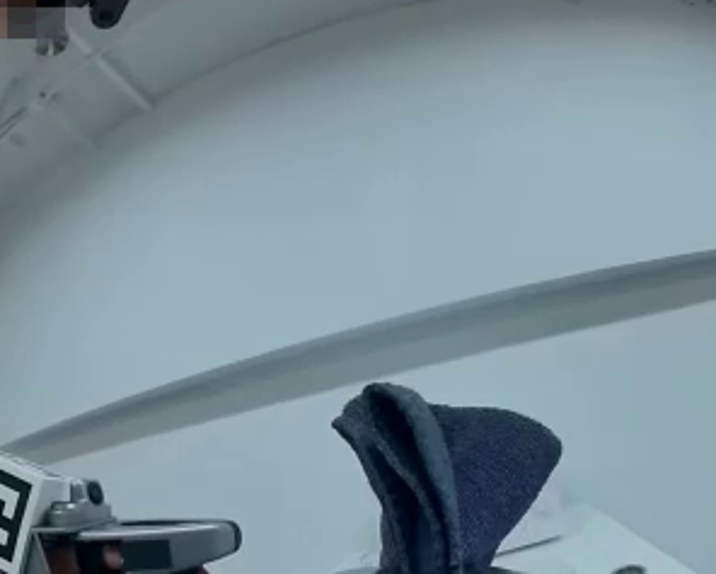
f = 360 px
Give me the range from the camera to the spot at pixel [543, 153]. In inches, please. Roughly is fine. around 51 in
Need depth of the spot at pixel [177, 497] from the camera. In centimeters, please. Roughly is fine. around 140 cm
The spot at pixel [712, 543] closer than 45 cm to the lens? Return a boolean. false
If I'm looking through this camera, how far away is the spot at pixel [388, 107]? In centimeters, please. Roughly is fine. around 154 cm
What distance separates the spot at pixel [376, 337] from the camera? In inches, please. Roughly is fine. around 54 in
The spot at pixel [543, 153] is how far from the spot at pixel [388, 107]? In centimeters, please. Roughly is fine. around 65 cm
